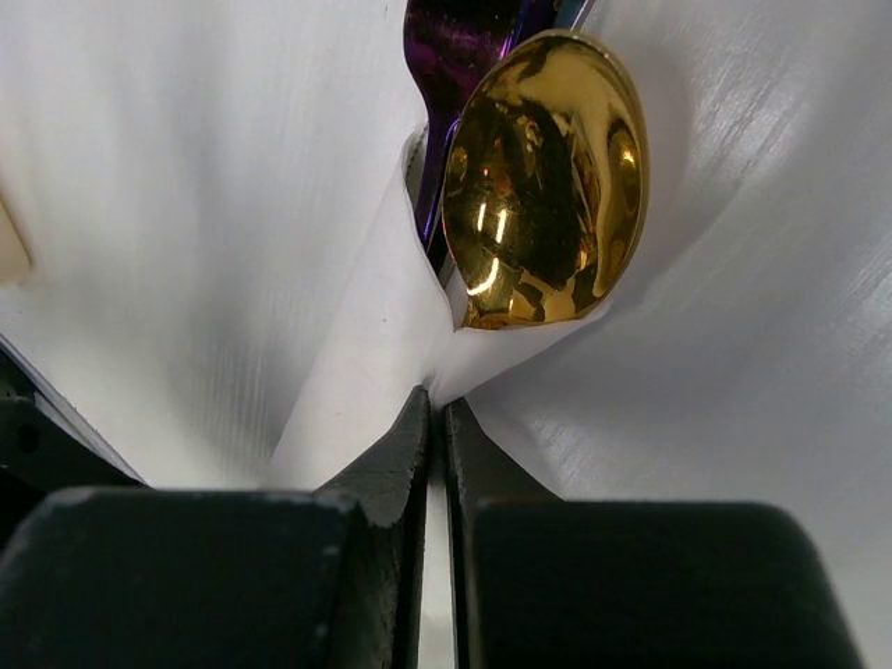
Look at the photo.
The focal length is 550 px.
I'd like to know the width of the gold spoon at (x=547, y=167). (Unit: centimetres) Return JSON. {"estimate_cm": 3.8}
